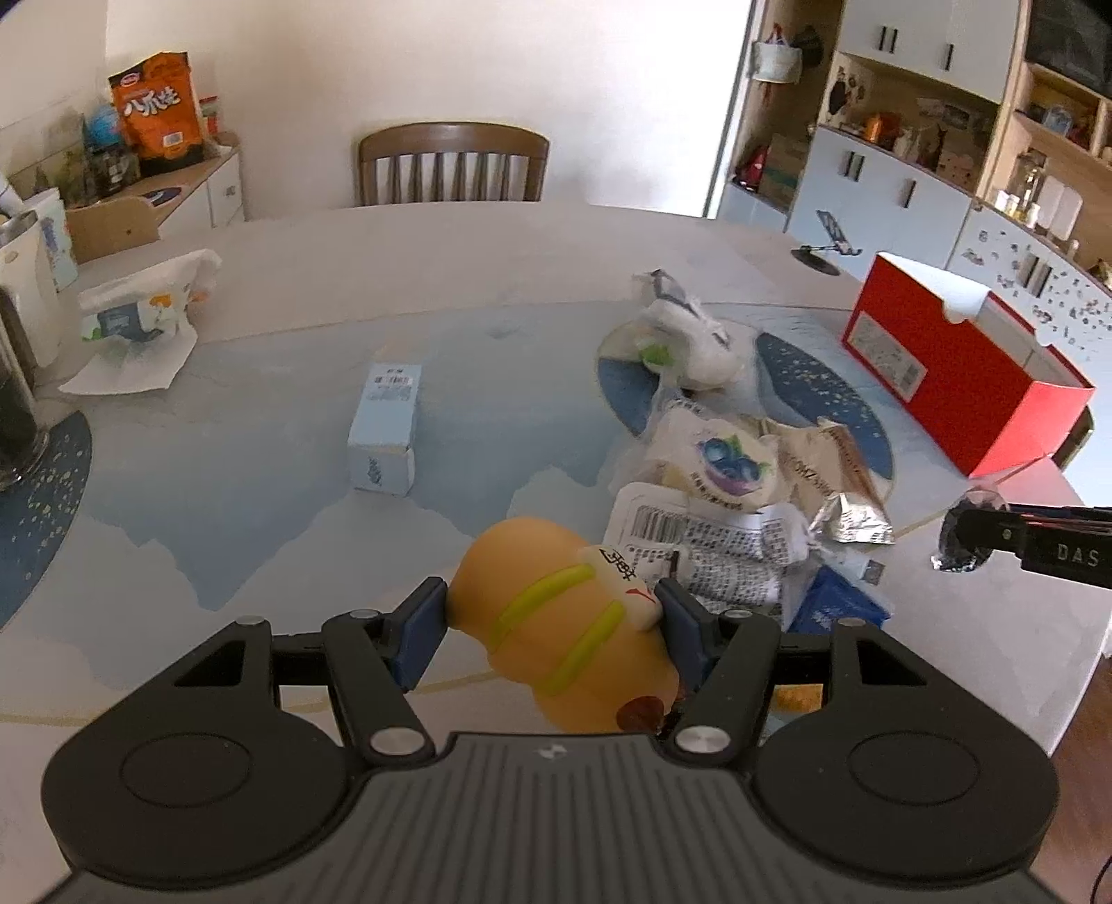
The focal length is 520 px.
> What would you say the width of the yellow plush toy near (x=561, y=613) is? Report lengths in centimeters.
About 4.1 centimeters.
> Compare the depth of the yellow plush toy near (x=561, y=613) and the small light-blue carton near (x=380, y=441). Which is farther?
The small light-blue carton.
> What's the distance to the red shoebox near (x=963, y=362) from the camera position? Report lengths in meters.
About 0.333 meters.
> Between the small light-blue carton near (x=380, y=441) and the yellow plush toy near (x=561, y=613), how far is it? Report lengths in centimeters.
About 15.3 centimeters.
